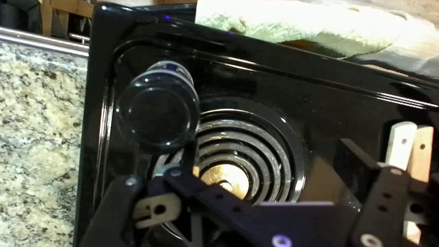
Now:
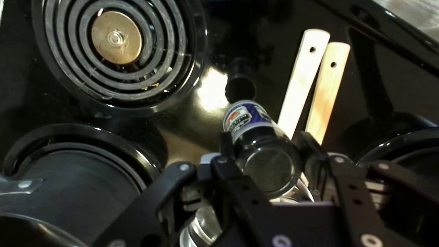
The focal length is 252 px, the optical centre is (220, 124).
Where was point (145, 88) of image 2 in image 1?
hidden
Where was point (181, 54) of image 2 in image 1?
[288, 181]
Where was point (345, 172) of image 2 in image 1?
on the gripper
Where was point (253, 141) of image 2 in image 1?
moved
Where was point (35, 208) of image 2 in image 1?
out of view
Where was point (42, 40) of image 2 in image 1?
hidden
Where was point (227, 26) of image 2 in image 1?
[321, 142]
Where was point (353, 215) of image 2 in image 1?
on the gripper
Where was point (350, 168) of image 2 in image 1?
on the gripper
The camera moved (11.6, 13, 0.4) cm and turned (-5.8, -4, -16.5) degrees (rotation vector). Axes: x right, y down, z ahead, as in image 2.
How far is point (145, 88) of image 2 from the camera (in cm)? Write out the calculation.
Same point in image 1: hidden, so can't triangulate
Estimated depth ≈ 29.1 cm
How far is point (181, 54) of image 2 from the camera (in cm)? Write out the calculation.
Same point in image 1: (288, 181)
Lens distortion: small
Corrected for the turn = (288, 181) rotated by (5.8, 4, 16.5) degrees = (290, 175)
Parallax in y = 175 − 54 = 121 px
Pixels from centre = 175 − 124 = 51 px
Depth = (focal length × move down − pixels from centre × move ahead) ÷ parallax = (252 × 13 − 51 × 0.4) ÷ 121 = (3276 − 20.4) ÷ 121 = 3255.6 ÷ 121 = 26.9 cm
